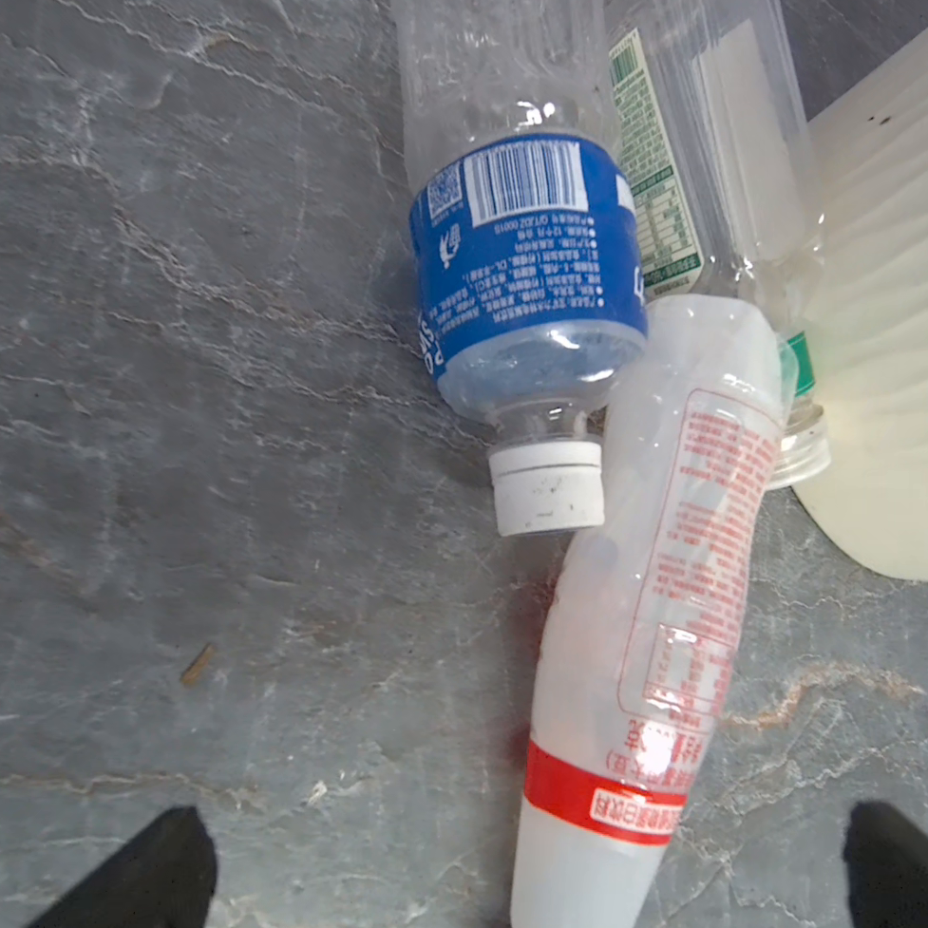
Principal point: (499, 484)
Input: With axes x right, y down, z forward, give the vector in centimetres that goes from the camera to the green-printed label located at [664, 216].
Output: [5.0, -8.3, 21.5]
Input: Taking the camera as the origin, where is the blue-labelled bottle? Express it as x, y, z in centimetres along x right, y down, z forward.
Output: [0.2, -6.2, 15.5]
